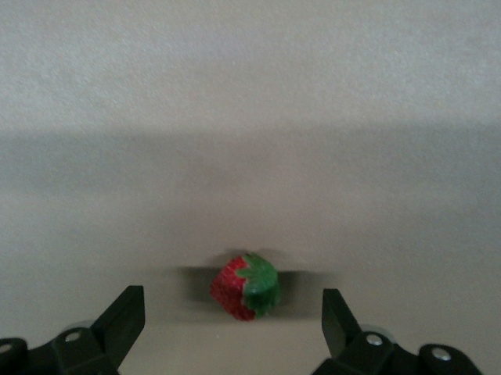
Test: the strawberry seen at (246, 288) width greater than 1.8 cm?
Yes
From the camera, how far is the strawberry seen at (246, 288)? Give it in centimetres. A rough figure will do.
14
